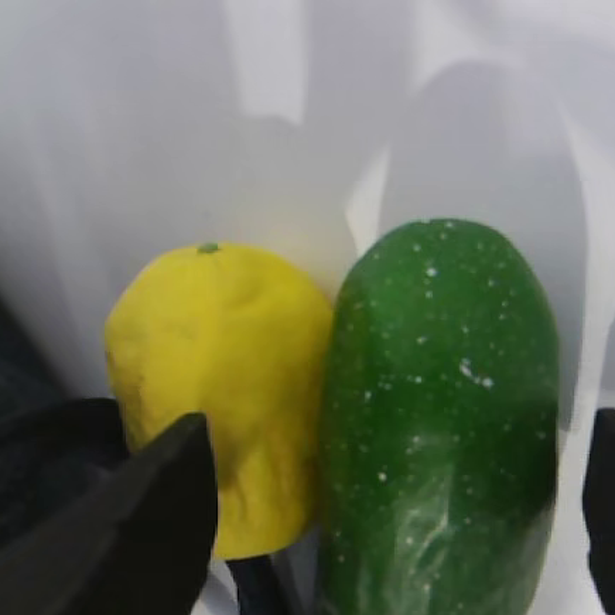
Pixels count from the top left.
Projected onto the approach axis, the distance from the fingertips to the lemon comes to 0.016 meters.
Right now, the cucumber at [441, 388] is 0.022 meters from the gripper tips.
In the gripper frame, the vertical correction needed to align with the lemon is 0.017 meters up.
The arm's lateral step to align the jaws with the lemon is 0.032 meters to the left.
